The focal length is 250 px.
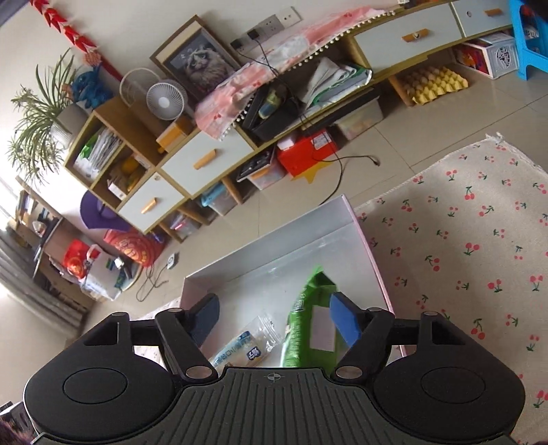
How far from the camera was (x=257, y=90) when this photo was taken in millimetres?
805

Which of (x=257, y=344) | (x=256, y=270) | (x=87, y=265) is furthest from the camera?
(x=87, y=265)

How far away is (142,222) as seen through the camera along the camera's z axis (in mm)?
1214

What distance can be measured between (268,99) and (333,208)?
69.4cm

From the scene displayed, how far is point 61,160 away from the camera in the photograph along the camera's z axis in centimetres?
100.8

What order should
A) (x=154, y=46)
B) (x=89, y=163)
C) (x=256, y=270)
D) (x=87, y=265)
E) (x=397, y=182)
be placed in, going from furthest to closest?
(x=87, y=265)
(x=89, y=163)
(x=154, y=46)
(x=397, y=182)
(x=256, y=270)

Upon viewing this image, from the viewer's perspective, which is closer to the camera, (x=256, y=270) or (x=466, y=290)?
(x=466, y=290)

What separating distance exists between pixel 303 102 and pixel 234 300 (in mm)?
800

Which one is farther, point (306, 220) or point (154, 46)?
point (154, 46)

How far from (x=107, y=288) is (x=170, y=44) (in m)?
1.622

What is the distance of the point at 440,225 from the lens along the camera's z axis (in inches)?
8.80

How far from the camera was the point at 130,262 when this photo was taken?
1.589 meters

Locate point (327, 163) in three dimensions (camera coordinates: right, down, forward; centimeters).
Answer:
(21.1, -28.8, 97.9)

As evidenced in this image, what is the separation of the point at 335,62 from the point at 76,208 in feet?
6.070

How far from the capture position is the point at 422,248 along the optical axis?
22.4cm

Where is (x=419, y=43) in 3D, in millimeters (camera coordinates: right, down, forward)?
(537, -713, 631)

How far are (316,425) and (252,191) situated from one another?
3.927ft

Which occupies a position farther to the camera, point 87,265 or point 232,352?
point 87,265

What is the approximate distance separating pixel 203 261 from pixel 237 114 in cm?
65.4

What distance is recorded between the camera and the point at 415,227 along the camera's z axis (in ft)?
0.795

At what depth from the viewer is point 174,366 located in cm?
6.1

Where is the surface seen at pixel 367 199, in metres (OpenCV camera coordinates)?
(0.287, -0.112, 0.752)

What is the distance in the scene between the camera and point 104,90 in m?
0.882
